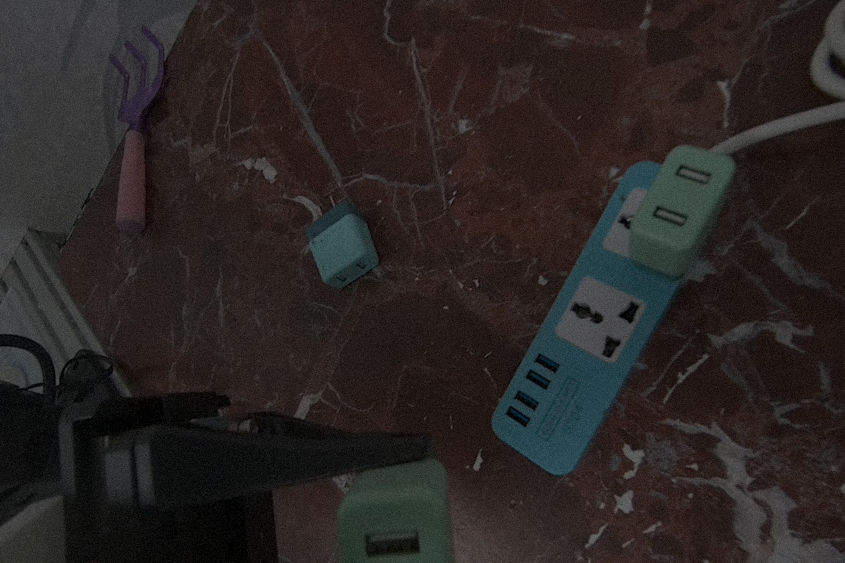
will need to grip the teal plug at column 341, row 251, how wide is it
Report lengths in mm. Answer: Around 46 millimeters across.
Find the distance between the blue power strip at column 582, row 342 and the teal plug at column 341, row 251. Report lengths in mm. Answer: That's roughly 173 millimeters.
